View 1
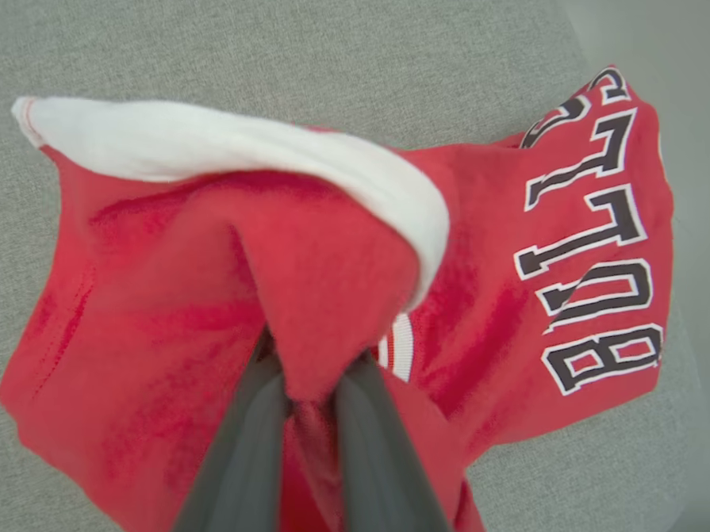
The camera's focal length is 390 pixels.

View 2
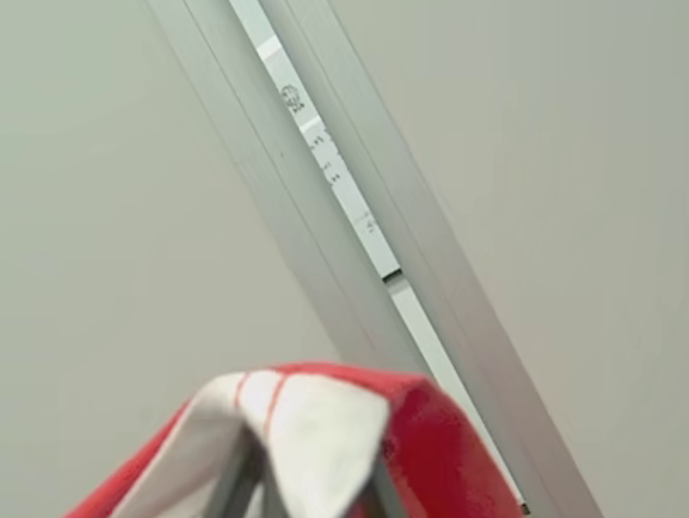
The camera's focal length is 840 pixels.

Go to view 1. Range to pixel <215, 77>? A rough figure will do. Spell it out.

One hundred ninety-nine millimetres

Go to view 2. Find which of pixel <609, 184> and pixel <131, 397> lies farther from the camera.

Pixel <131, 397>

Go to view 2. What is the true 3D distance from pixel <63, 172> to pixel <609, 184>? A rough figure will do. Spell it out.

Two hundred eighty-four millimetres

